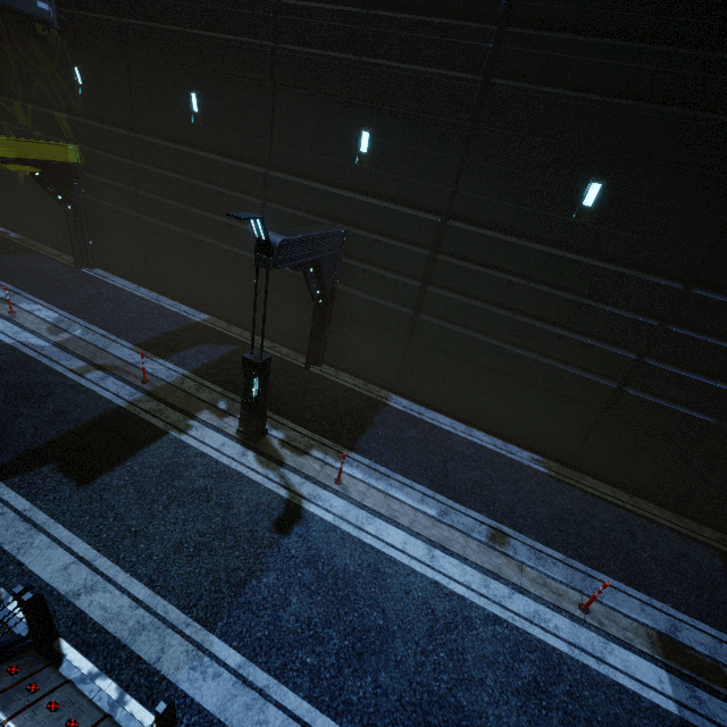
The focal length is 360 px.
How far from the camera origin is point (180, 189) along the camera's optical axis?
13203 millimetres

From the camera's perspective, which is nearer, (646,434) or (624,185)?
(624,185)

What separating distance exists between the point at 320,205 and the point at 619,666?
12903mm

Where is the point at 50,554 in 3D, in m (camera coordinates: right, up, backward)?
(-5.40, -3.31, -6.28)

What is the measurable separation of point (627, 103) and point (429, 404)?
30.2ft

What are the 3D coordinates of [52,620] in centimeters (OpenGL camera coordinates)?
(-437, -362, -512)

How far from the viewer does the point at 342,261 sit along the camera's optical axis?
11703 mm

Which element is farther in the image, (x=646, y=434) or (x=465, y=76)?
(x=646, y=434)

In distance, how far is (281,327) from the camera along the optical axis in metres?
14.0

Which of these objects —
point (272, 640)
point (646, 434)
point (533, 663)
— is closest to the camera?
point (272, 640)

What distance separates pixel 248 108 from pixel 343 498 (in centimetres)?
1181

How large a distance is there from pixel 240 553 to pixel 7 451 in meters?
5.63

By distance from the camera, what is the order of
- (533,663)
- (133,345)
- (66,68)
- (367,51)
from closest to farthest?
(533,663), (367,51), (133,345), (66,68)

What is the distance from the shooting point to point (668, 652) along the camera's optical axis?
277 inches

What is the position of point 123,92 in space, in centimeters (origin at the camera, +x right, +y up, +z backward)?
(-850, 959, -1287)

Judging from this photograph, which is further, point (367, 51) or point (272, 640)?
point (367, 51)

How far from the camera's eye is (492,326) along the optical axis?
34.7 ft

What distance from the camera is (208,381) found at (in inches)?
446

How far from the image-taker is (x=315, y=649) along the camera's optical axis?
590 centimetres

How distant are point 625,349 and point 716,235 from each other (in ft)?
9.96

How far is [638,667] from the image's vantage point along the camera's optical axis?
6695 millimetres

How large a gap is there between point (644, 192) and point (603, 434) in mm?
6467

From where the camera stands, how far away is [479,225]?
397 inches
